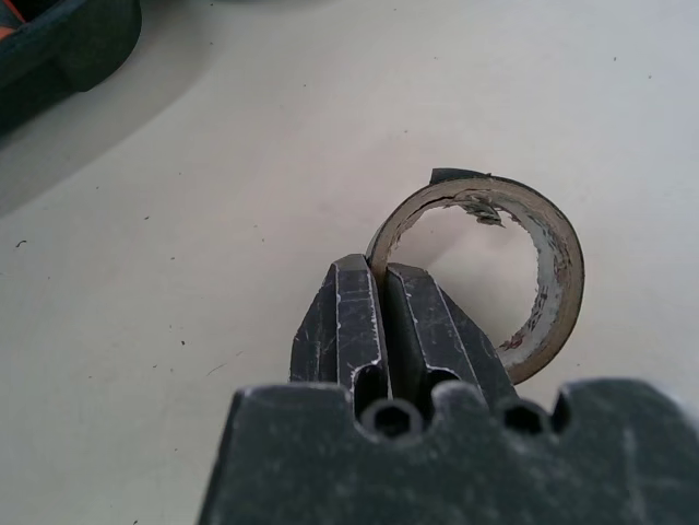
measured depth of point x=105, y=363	11.0 cm
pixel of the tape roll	x=513, y=268
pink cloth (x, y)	not in the image
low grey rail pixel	no low grey rail visible
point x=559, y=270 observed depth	10.4 cm
